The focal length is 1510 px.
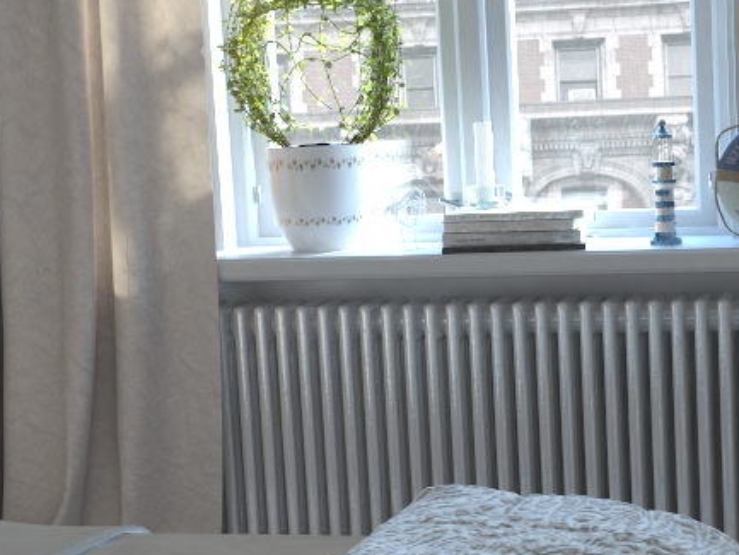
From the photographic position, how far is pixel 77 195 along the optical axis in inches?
115

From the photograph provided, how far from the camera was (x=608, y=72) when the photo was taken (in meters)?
3.01

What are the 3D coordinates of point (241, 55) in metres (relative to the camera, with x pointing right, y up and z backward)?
(-0.25, 0.44, -3.07)

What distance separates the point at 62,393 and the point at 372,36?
3.02ft

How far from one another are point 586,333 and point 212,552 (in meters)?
1.25

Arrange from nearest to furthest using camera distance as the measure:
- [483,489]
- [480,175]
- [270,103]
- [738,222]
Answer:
[483,489] → [738,222] → [480,175] → [270,103]

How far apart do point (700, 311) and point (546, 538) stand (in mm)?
1349

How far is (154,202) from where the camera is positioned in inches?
117

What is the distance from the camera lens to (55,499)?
304 cm

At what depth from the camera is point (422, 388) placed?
2.97m

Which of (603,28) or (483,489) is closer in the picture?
(483,489)

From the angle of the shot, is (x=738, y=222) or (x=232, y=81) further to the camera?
(x=232, y=81)

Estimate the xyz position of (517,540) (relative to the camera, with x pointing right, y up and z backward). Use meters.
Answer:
(0.15, -0.26, -1.48)

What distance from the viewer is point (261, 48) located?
3213 millimetres

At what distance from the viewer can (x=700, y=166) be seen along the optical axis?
2.95 metres

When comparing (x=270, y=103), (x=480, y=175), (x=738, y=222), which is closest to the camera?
(x=738, y=222)

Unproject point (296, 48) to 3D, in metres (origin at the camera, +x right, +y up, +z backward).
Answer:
(-0.15, 0.48, -3.22)

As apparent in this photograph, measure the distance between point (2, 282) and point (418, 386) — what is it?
825 mm

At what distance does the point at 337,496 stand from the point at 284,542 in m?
1.26

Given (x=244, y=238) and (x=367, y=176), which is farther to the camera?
(x=244, y=238)

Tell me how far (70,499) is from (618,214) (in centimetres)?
120

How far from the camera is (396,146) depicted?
3.17 m

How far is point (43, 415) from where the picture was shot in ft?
9.98
